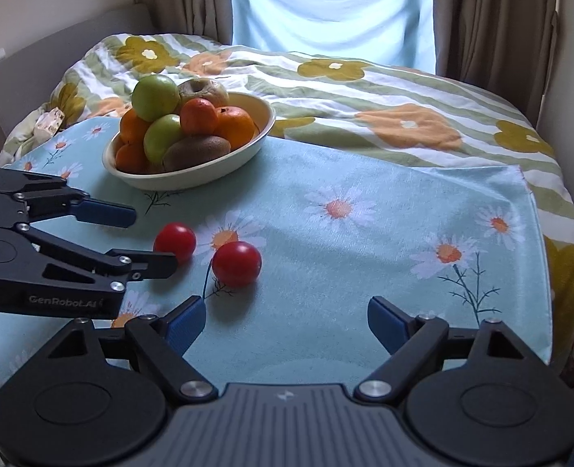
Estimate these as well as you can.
Operator: Which is farther out, point (112, 283) or point (345, 105)?
Robot: point (345, 105)
Operator: What's the range from the camera to point (219, 456) (millimetres)?
Robot: about 39 millimeters
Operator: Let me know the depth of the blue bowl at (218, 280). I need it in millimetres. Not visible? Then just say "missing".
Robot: missing
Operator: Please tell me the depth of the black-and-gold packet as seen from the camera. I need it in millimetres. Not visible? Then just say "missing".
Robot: missing
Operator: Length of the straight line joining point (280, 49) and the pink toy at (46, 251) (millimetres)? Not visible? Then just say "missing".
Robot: missing
